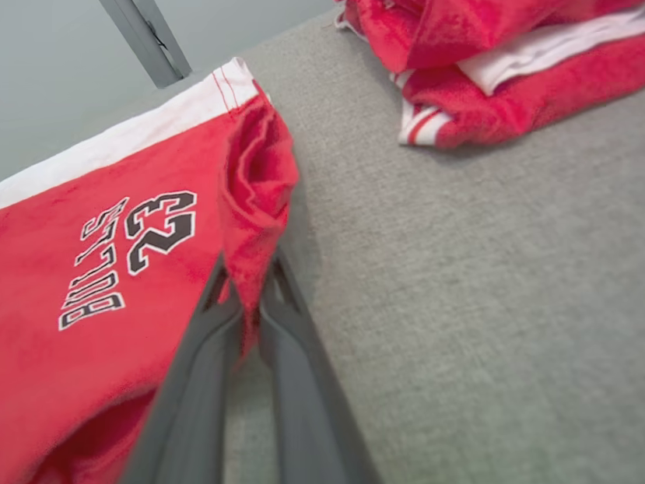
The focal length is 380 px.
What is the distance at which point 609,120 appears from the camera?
142mm

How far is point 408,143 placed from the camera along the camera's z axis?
15.2cm

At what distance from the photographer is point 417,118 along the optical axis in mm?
151

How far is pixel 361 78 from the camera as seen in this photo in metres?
0.196

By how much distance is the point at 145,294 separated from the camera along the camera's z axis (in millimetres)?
122

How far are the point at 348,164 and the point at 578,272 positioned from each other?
8.3cm

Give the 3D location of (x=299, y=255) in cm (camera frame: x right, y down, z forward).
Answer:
(-0.8, 0.5, 13.6)

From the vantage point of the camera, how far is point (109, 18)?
46.9cm

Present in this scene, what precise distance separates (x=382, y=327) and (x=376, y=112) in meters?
0.102

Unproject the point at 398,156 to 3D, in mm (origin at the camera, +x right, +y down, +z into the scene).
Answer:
(29, -33, 153)

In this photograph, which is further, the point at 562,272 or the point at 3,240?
the point at 3,240

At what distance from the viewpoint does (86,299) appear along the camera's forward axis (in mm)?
126

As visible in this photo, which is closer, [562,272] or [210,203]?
[562,272]

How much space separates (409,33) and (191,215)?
0.123m

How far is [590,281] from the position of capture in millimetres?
111

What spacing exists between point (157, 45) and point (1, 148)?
337mm

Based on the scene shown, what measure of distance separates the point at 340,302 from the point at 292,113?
0.365ft

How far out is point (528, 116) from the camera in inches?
5.51

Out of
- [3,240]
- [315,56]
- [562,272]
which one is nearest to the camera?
[562,272]

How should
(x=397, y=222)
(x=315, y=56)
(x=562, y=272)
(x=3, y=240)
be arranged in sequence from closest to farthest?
(x=562, y=272) → (x=397, y=222) → (x=3, y=240) → (x=315, y=56)

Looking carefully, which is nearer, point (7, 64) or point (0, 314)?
point (0, 314)

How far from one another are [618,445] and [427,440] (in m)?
0.038

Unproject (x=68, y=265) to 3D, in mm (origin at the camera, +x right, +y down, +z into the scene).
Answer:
(-105, 10, 143)
